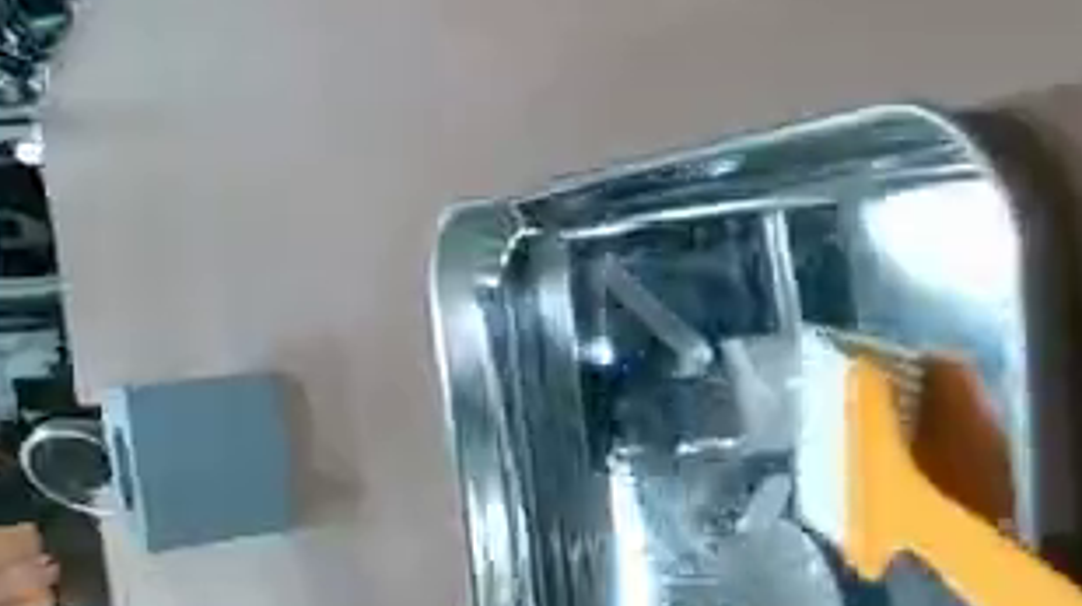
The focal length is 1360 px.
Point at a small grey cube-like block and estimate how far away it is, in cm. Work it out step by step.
Position in the image: (201, 446)
Endpoints: (192, 379), (210, 542)
Span in the image = √((210 − 192)² + (542 − 379)²) = 164 px
Actual span ≈ 8.8 cm
Distance = focal length × actual span ÷ span in the image = 1360 × 8.8 ÷ 164 = 73.0 cm
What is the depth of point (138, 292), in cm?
117.2
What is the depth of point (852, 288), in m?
0.275
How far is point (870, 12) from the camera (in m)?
0.261
